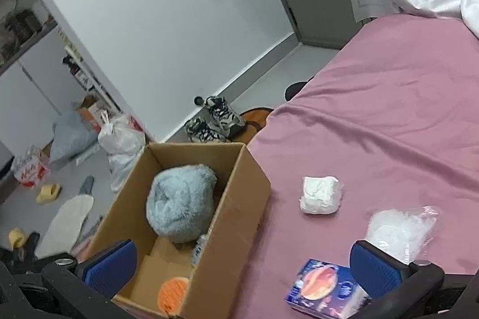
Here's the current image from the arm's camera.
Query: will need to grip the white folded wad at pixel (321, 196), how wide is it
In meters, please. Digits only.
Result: 0.044
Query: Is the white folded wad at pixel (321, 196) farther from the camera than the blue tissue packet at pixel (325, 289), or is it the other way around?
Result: white folded wad
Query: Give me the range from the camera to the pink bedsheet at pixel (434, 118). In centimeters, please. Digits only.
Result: 35.9
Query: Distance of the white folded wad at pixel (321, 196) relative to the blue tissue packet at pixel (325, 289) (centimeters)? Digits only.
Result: 10.6
